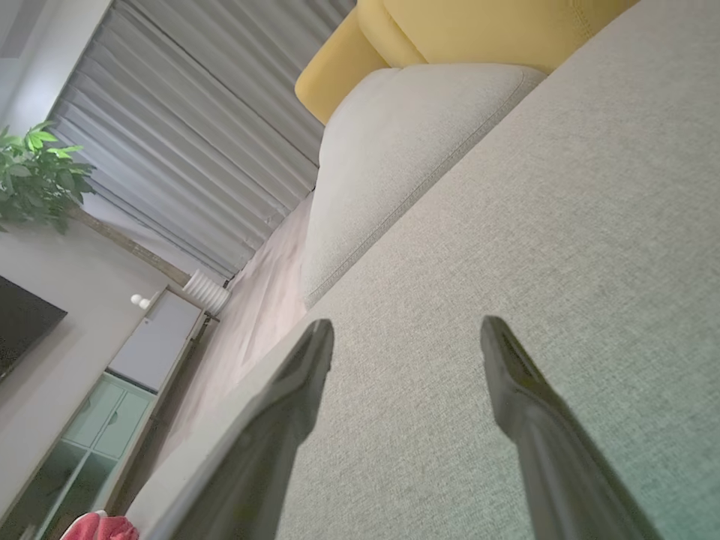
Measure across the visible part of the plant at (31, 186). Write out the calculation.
Physical size: about 75.6 cm
Opposite edges: (30, 224), (33, 126)
Size in the image = sqrt((33 - 30)^2 + (224 - 126)^2) = 98 px
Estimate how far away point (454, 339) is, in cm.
22.2
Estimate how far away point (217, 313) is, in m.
3.348
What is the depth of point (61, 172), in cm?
270.8
